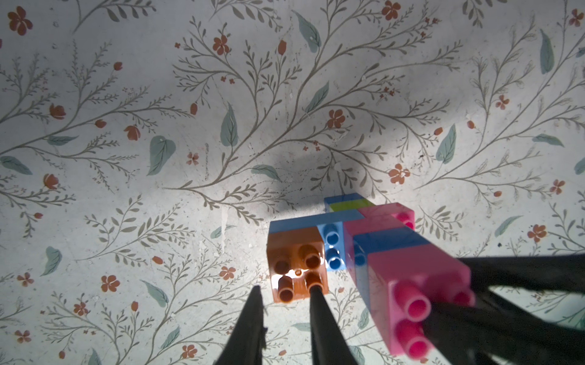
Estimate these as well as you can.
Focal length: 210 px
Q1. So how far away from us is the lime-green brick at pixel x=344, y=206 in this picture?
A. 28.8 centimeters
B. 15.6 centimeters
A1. B

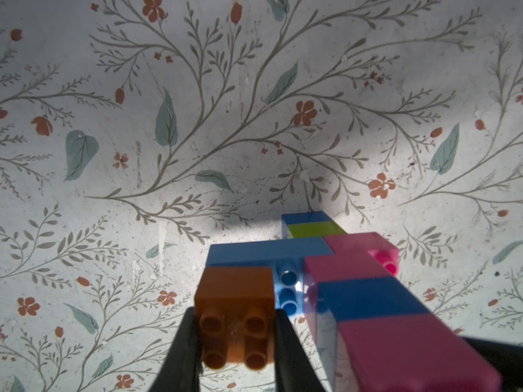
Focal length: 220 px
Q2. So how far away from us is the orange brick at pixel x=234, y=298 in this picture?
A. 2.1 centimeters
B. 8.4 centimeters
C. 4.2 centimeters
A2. B

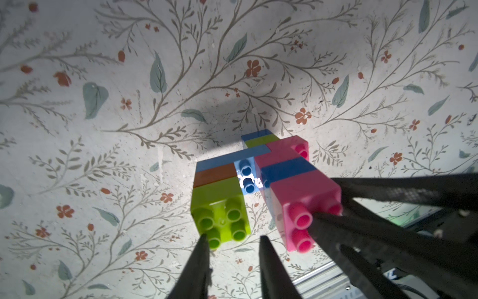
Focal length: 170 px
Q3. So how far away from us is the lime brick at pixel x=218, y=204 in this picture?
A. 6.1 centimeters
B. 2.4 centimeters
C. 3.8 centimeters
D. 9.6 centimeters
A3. D

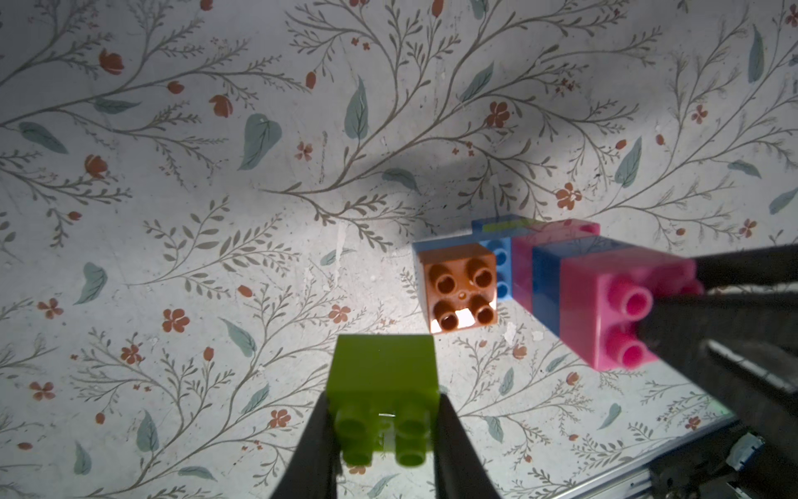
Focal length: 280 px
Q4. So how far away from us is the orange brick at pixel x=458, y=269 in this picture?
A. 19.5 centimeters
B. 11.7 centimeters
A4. B

